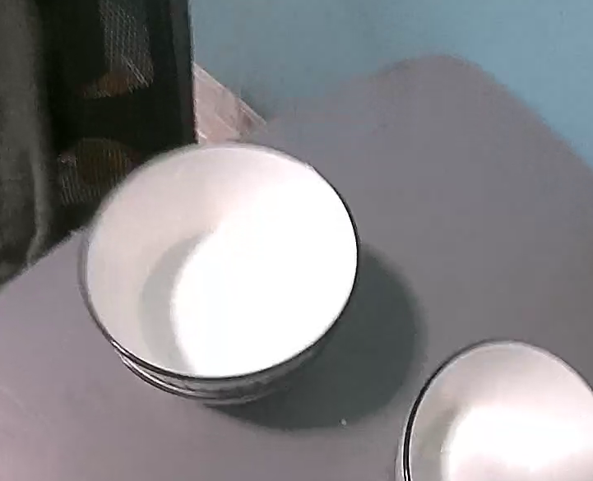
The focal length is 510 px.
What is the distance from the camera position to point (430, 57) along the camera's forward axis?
417 mm

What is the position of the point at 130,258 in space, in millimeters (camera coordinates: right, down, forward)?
(-77, 5, 227)

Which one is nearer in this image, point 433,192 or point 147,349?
point 147,349

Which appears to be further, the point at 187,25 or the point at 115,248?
the point at 187,25

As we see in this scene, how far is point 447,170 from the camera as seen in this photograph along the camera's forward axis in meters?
0.34

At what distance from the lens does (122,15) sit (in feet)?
1.02

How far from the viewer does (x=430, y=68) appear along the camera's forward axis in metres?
0.41

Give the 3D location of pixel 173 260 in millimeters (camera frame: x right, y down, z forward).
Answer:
(-62, 8, 252)

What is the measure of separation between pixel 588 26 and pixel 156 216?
33.3cm

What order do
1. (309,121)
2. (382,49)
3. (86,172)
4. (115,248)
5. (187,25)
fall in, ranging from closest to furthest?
(115,248) < (187,25) < (309,121) < (86,172) < (382,49)

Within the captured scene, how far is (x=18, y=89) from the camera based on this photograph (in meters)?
0.34

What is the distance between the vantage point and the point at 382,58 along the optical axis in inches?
20.20

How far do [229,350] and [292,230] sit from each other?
0.07 metres

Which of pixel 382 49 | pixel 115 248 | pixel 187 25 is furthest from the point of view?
pixel 382 49

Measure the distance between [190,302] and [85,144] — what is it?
23.1 centimetres

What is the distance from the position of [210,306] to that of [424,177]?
0.562 feet

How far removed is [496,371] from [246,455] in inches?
5.08

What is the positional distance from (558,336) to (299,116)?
22.9 cm

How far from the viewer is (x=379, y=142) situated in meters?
0.35

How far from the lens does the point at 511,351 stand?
0.21m

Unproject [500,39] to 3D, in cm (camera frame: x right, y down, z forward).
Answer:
(16.5, -18.5, 39.0)

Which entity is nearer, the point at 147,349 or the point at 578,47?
the point at 147,349

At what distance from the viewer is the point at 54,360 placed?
0.802 ft
